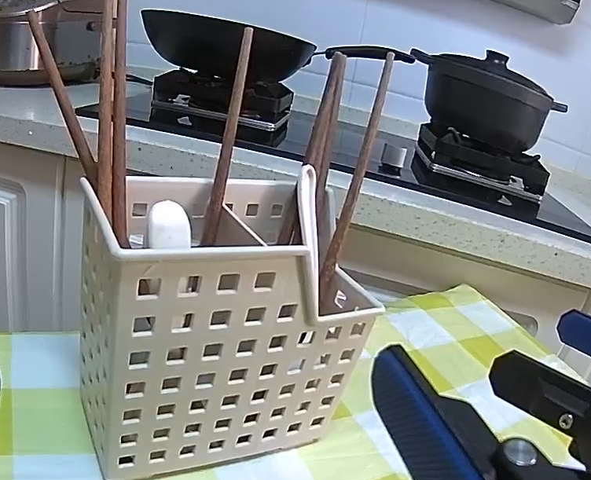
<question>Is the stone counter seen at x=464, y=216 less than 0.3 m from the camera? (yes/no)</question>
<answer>no</answer>
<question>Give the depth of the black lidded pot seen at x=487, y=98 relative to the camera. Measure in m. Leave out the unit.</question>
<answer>0.706</answer>
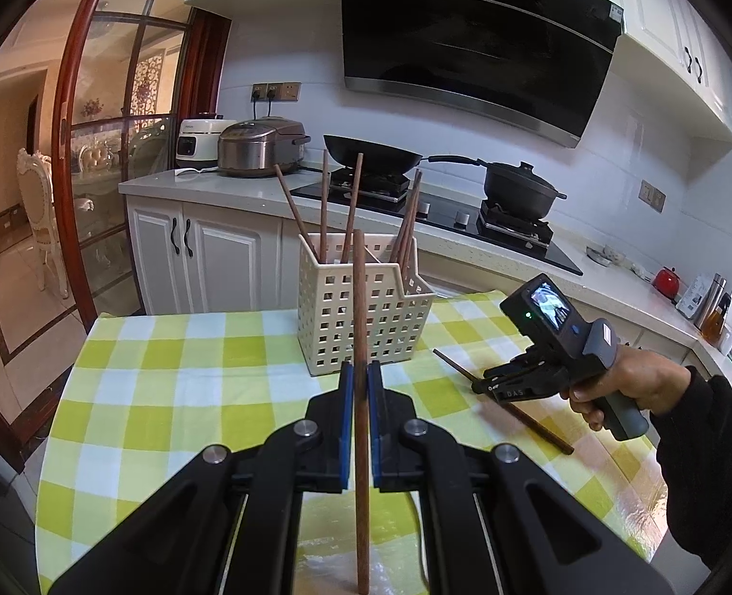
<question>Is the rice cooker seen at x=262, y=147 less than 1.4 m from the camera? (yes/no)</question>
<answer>yes</answer>
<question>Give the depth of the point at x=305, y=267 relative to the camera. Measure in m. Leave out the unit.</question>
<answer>0.310</answer>
